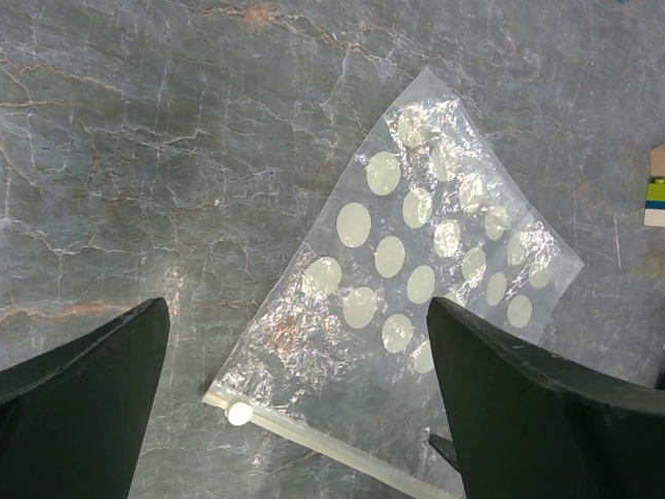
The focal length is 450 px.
From where this photo was taken, how far away is the bag at 418,261? A rough figure will do.
Answer: 34 centimetres
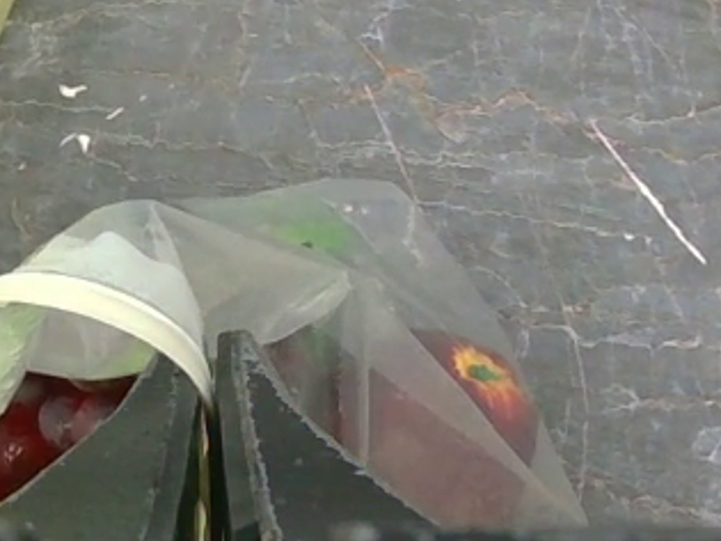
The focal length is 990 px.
From where this photo was taken, how far away is the point at 516,60? A rough figure will do.
Answer: 41 centimetres
